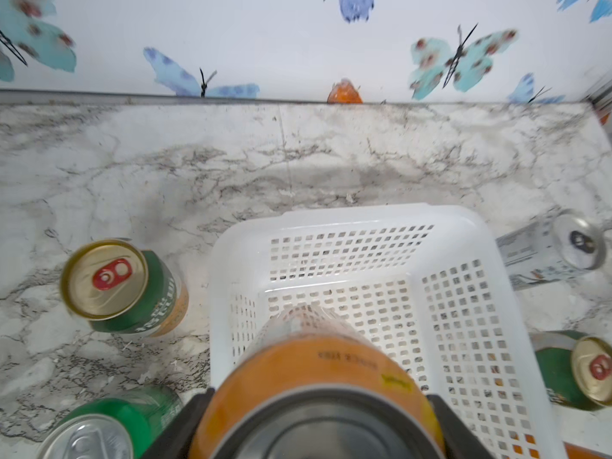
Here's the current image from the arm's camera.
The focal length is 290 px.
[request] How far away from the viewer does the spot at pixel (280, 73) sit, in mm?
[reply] 398 millimeters.
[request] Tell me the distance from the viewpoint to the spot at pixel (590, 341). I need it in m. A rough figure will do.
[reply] 0.25 meters.
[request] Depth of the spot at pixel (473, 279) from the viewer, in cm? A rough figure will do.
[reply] 27 centimeters.
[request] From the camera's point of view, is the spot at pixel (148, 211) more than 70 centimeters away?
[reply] Nope.
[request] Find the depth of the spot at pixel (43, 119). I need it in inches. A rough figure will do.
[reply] 14 inches.
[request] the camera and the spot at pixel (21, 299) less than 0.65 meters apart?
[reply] Yep.
